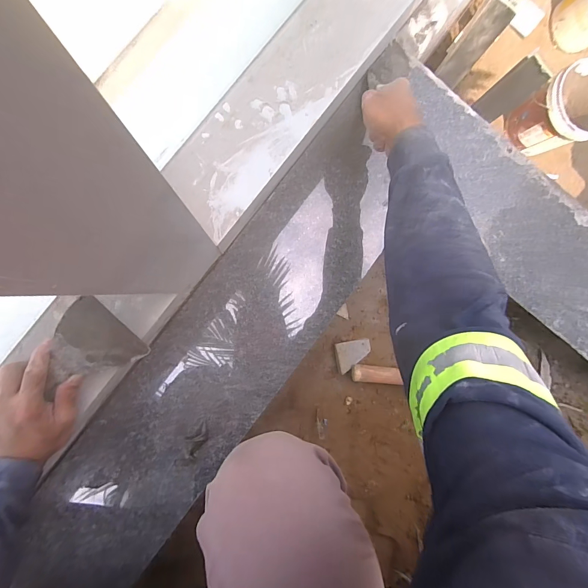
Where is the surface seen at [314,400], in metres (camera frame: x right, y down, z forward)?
(0.038, 0.203, 0.637)

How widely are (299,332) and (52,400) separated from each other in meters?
0.332

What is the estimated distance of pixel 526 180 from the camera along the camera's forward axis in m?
0.585

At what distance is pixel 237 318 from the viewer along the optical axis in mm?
524

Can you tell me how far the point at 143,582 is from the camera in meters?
0.624

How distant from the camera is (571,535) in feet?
0.456

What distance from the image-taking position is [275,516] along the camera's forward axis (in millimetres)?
269

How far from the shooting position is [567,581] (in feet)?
0.431

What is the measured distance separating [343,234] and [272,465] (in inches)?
14.51

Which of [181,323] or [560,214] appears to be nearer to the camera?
[181,323]

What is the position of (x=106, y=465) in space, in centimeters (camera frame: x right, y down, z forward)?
(-28.0, 25.6, 49.8)

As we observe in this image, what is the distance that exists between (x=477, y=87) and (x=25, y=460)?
2221mm

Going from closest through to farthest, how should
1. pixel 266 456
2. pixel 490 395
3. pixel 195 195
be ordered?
1. pixel 490 395
2. pixel 266 456
3. pixel 195 195

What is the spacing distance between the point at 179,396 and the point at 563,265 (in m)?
0.685

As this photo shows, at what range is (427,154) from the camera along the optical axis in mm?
360

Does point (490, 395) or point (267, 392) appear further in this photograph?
point (267, 392)

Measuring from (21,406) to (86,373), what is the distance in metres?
0.066

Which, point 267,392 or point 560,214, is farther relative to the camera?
point 560,214

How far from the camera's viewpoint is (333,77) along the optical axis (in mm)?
469

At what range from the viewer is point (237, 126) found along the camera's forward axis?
0.452m

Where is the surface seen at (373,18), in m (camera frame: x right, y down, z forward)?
(0.111, -0.387, 0.470)

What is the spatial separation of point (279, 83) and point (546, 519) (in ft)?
1.694

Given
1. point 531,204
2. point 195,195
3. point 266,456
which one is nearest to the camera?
point 266,456
